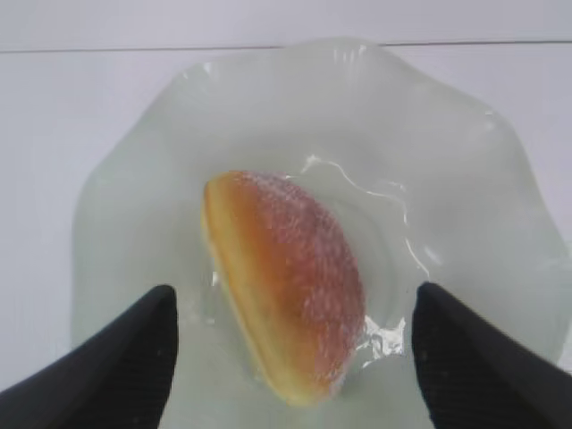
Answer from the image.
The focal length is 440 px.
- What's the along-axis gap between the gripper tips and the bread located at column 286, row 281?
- Close to 1.1 in.
